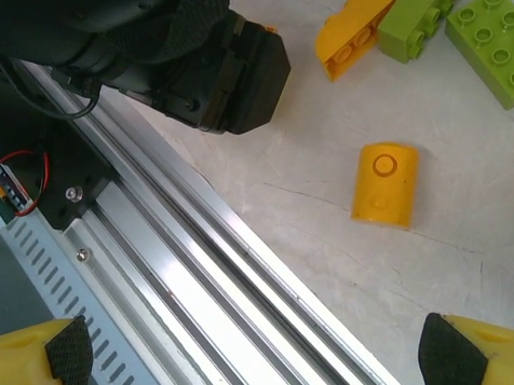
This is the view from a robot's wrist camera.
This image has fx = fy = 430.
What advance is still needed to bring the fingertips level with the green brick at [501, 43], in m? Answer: 0.179
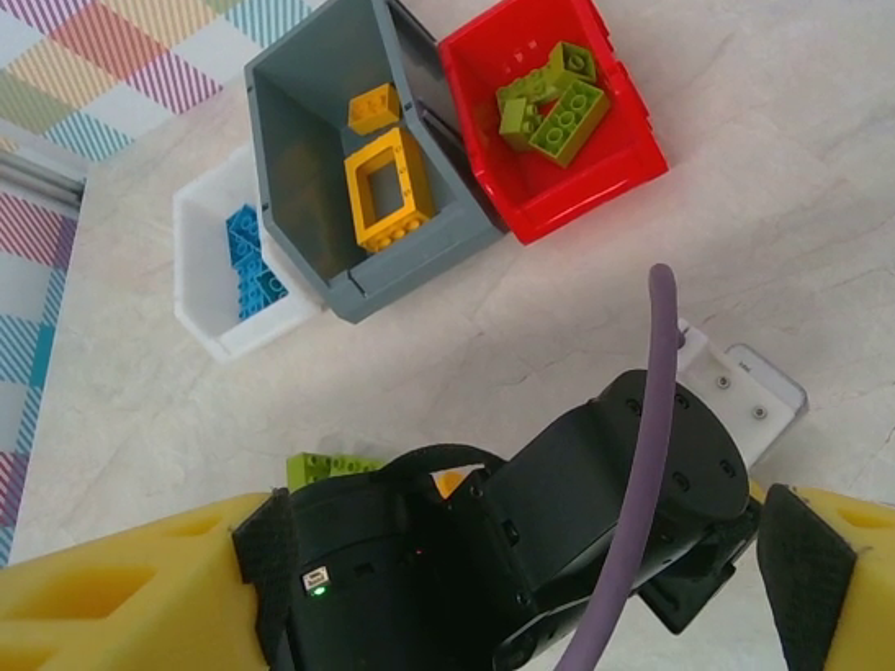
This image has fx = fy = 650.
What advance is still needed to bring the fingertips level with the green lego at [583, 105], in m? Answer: 0.439
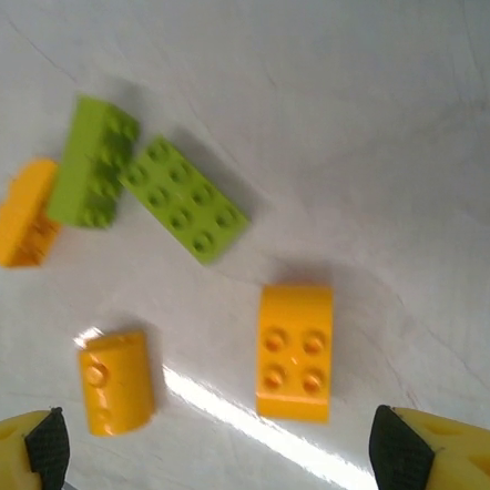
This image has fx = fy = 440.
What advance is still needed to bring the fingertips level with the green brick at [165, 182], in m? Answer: 0.145
